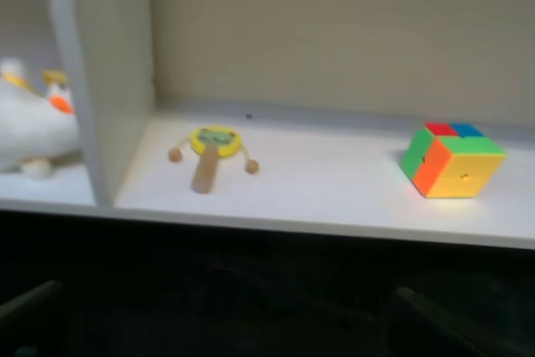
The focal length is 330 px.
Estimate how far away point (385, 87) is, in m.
0.402
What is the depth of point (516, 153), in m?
0.377
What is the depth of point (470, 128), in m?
0.299
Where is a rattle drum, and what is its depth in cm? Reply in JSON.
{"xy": [212, 151], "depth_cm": 31.3}
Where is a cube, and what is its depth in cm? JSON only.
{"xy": [450, 158], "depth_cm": 26.8}
